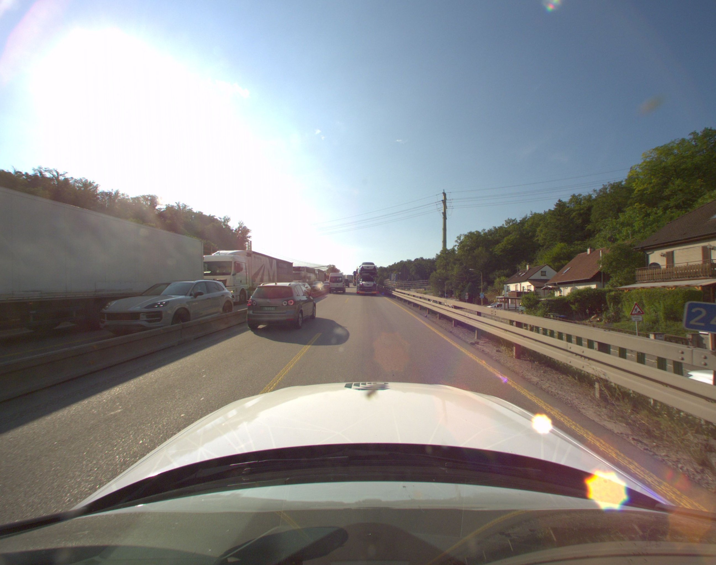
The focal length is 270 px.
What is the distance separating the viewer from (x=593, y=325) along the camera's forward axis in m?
3.86

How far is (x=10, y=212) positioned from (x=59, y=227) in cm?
112

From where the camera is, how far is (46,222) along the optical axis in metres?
7.57

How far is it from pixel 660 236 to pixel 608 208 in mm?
51539

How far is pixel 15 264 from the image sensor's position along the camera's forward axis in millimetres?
6887

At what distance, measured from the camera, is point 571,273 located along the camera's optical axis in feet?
119

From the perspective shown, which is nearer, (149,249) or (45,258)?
(45,258)

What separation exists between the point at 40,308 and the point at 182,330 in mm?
4827

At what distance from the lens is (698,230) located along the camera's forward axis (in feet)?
64.2

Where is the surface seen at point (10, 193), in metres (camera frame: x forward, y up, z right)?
(6.83, 2.20, -8.98)

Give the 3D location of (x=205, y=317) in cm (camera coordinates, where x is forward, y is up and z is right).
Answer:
(814, -111, -477)

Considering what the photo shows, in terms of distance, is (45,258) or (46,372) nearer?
(46,372)

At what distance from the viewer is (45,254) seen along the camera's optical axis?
7.56 metres

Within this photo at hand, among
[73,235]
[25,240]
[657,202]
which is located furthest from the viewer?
[657,202]

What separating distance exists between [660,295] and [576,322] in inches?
861

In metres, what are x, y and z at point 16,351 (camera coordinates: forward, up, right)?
(6.38, -1.65, -8.25)

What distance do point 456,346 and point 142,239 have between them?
40.9ft

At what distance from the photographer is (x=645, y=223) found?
3690 centimetres

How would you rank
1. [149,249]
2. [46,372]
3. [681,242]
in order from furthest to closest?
[681,242] > [149,249] > [46,372]

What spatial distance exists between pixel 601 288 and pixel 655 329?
397 inches

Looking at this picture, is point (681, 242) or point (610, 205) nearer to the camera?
point (681, 242)

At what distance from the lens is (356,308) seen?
15865 millimetres

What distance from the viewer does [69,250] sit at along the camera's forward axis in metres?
8.16
